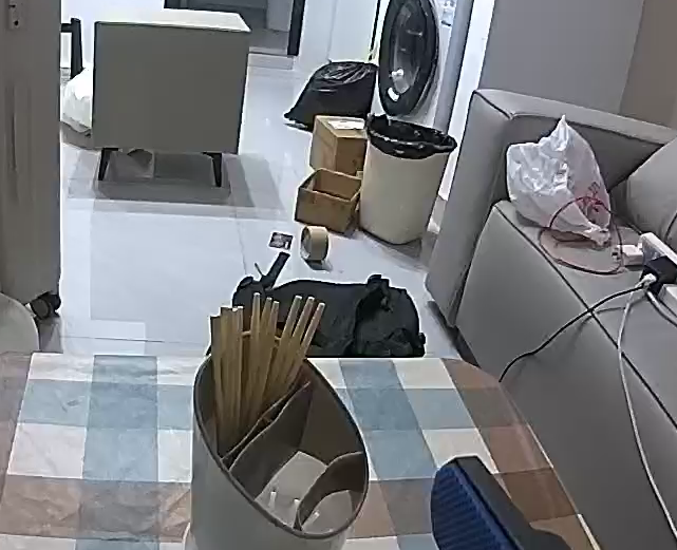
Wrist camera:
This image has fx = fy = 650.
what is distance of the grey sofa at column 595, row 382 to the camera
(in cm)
~88.8 cm
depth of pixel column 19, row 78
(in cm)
~88.8 cm
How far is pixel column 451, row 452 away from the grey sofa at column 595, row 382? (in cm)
~38.7 cm
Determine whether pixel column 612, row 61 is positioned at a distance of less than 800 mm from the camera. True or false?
False
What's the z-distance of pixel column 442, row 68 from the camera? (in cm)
~188.3 cm
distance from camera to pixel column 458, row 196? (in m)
~1.363 m
